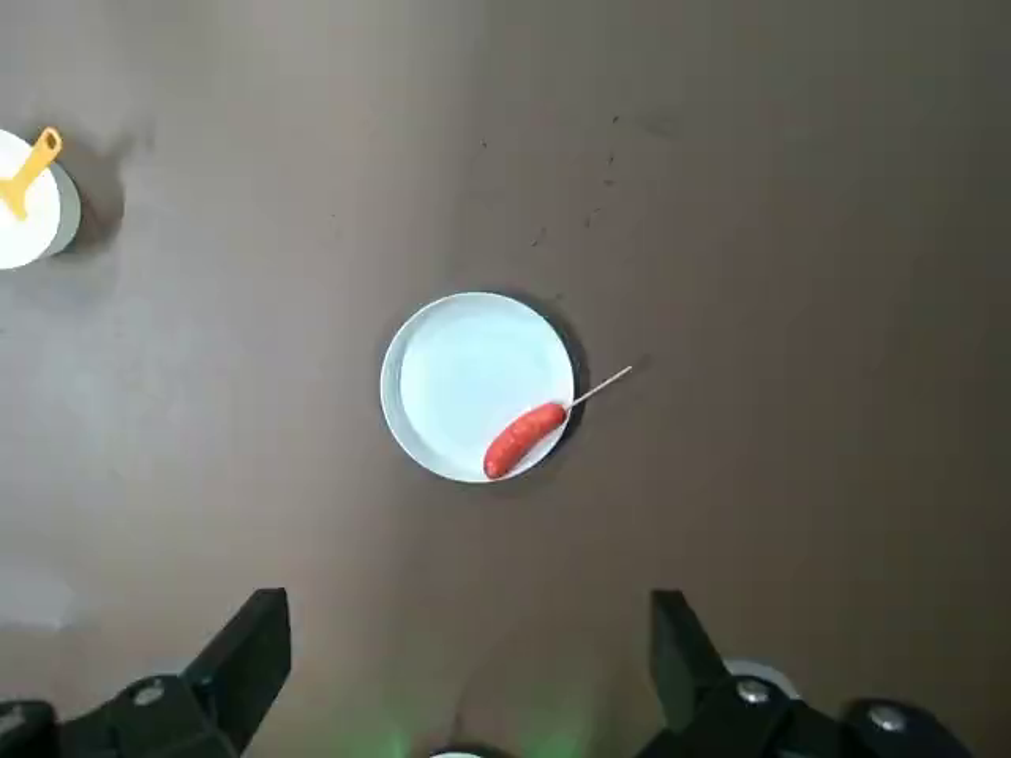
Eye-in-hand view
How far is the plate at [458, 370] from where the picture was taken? 59 cm
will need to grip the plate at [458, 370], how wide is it 18 cm
